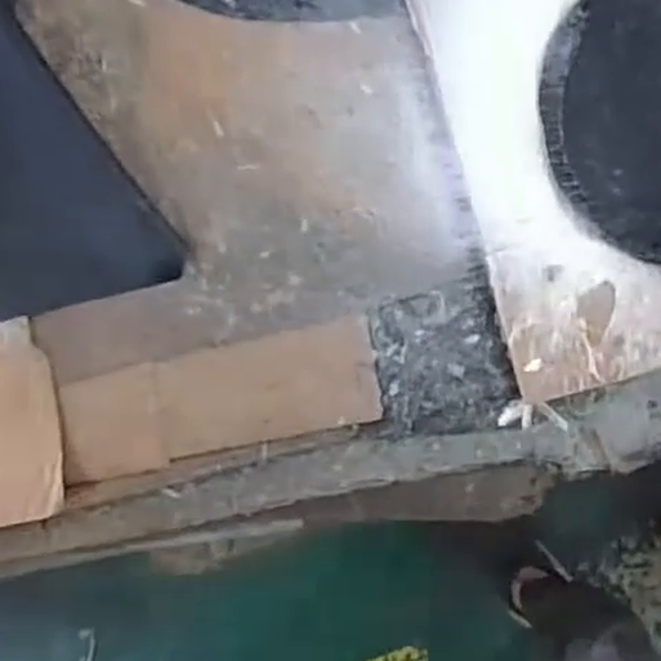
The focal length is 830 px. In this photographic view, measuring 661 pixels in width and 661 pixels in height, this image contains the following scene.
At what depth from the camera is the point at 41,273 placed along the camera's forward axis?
2.074ft

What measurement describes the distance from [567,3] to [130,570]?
1071 millimetres

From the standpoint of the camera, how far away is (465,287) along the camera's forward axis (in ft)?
2.118

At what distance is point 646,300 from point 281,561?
0.892m

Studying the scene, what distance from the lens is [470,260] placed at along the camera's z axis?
646 mm

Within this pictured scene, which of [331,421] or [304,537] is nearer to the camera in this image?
[331,421]

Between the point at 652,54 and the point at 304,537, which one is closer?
the point at 652,54

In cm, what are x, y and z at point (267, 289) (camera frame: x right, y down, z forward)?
(-4.5, -3.2, 64.3)

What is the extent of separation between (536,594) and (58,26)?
981 millimetres

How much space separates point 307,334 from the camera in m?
0.643

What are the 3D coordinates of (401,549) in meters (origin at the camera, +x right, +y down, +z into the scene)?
(0.121, 0.361, 1.364)

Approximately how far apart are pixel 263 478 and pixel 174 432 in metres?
0.077

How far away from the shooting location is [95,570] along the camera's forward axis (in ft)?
4.453

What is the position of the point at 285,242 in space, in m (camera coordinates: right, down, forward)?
(-0.032, -0.067, 0.646)

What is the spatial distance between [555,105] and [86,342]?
1.305 feet

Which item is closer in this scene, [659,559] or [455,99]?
[455,99]

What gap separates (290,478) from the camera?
65.5 centimetres

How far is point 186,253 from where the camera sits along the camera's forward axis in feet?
2.097

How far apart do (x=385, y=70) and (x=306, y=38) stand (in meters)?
0.067

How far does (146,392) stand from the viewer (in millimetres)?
635

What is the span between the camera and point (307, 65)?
66.0cm
